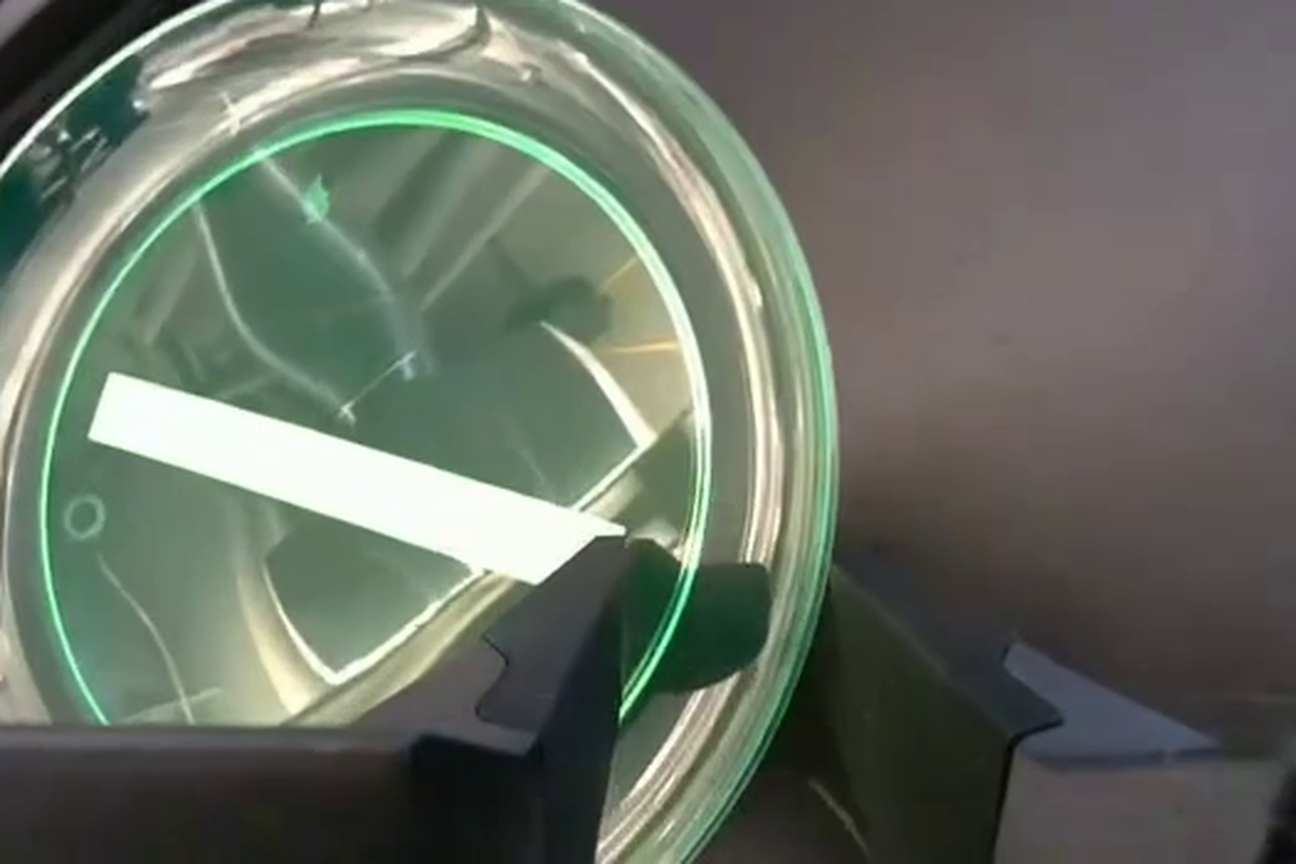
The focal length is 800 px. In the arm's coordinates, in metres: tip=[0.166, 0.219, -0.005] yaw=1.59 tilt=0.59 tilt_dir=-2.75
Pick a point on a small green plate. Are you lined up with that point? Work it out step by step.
Small green plate: pixel (339, 369)
Where the gripper would land: (716, 567)
Error right in the picture: about -0.062 m
Error up in the picture: about 0.033 m
Picture right, in the arm's axes = (cos(yaw), sin(yaw)) = (cos(1.59), sin(1.59)) = (-0.019, 1.000)
Picture up, in the arm's axes = (-sin(yaw), cos(yaw)) = (-1.000, -0.019)
Move = error right * picture right + error up * picture up = -0.062 * (-0.019, 1.000) + 0.033 * (-1.000, -0.019) = (-0.032, -0.063) m
Target = tip + move = (0.166, 0.219) + (-0.032, -0.063) = (0.134, 0.156) m
Length of the move = sqrt((-0.032)^2 + (-0.063)^2) = 0.071 m
Lined up (within 0.02 m)? 0.071 >= 0.02, so no
